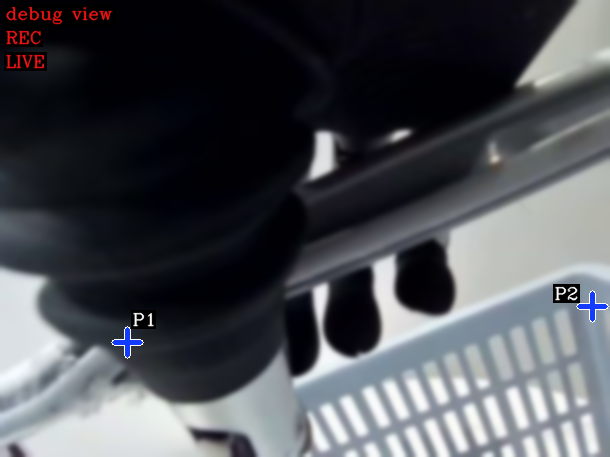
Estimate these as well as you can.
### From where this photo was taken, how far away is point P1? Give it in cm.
approximately 6.3 centimetres

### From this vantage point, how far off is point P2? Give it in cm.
approximately 25.2 centimetres

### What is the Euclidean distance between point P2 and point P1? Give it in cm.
approximately 28.9 centimetres

